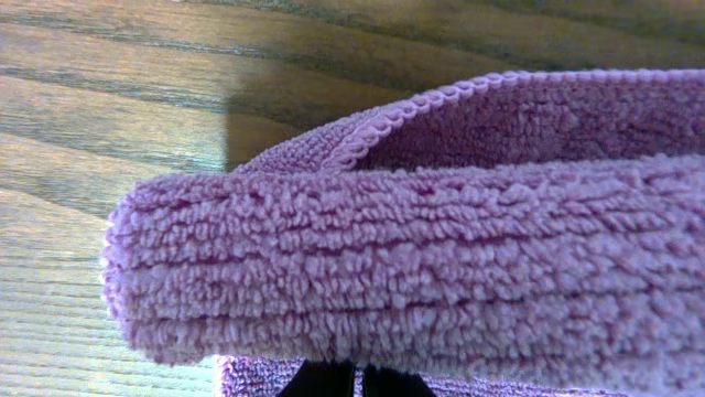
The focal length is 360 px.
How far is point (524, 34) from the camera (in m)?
0.072
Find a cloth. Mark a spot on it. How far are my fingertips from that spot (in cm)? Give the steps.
Where the fingertips would meet: at (351, 325), depth ~ 9.5 cm
Cloth: at (458, 238), depth ~ 4.8 cm
Forward = object depth - fingertip depth = 4.8 - 9.5 = -4.7 cm
Right of the fingertips ~ 1.5 cm
Down from the fingertips ~ -2.8 cm
Straight-line distance = sqrt(forward**2 + right**2 + down**2) = sqrt((-4.7)**2 + 1.5**2 + (-2.8)**2) = 5.7 cm
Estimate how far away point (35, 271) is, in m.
0.092
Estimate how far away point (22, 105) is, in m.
0.078
